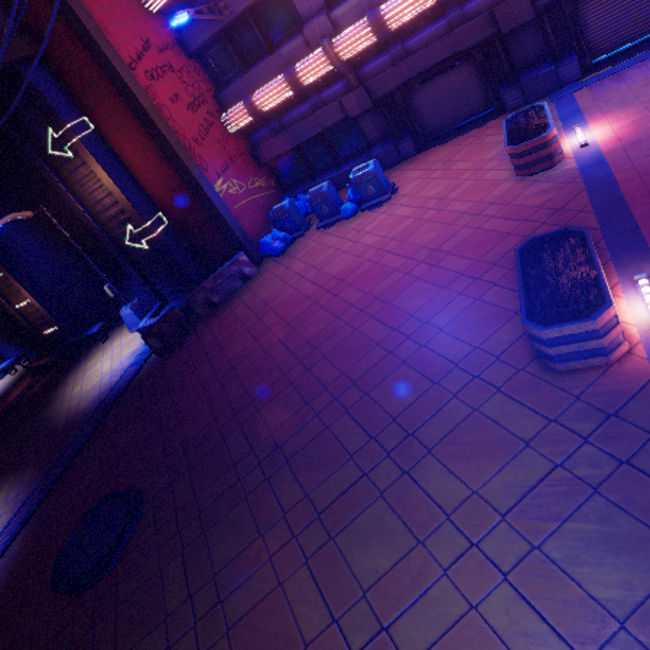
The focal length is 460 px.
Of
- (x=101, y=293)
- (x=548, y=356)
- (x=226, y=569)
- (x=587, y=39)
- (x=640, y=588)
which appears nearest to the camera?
(x=640, y=588)

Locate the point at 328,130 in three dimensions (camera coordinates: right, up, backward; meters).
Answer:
(0.09, 7.29, -16.71)

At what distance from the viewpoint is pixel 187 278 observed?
16216 mm

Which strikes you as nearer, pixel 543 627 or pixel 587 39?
pixel 543 627

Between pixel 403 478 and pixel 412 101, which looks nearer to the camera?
pixel 403 478

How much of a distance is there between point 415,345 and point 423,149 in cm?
1006

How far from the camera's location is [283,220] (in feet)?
52.6

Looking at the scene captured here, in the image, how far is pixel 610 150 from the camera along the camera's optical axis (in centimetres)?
1007

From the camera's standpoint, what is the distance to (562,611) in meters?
4.79

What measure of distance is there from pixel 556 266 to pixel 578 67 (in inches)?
393

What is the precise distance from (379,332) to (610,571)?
531cm

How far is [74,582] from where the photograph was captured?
27.5 feet

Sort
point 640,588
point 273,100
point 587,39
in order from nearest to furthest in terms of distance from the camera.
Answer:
point 640,588
point 587,39
point 273,100

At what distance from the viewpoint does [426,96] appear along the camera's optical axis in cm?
1525

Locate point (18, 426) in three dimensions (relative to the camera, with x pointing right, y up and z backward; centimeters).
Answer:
(-1163, -381, -1673)

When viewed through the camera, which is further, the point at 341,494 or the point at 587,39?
the point at 587,39

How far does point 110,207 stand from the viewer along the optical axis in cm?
1515

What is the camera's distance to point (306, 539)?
673 centimetres

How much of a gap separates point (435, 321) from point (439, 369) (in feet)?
4.10

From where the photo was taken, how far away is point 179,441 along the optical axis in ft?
33.6

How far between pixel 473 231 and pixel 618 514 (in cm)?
664

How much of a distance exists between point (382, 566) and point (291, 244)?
38.2 ft

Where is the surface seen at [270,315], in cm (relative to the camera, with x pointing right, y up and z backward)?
(-153, 31, -1259)
